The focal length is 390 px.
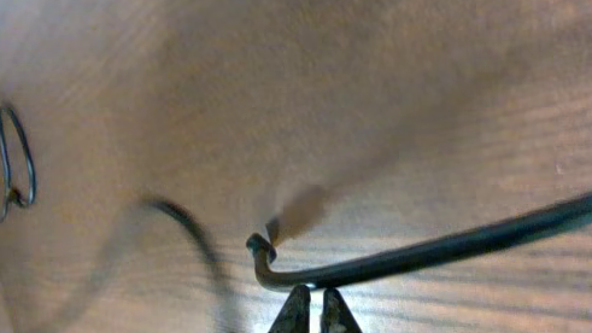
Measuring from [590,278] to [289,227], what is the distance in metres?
0.127

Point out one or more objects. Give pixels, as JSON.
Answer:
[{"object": "strand", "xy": [479, 237]}]

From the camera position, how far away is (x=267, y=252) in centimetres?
21.1

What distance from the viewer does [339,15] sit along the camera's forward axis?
0.157m

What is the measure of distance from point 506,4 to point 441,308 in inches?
4.35

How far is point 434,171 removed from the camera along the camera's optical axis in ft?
0.464

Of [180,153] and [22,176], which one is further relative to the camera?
[22,176]

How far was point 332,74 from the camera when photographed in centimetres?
16.5

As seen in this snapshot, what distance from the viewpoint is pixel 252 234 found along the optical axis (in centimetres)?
21.9

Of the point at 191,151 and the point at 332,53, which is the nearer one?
the point at 332,53

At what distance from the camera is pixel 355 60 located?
156 mm

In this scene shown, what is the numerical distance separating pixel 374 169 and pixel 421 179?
0.068 feet

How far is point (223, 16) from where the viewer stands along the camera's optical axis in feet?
0.673

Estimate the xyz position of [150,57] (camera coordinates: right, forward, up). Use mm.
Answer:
(-95, 261, 71)

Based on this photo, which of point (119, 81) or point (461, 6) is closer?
point (461, 6)

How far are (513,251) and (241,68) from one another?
0.486 feet

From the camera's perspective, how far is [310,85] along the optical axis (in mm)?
174

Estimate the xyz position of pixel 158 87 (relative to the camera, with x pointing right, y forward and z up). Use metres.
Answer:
(-0.089, 0.261, 0.052)
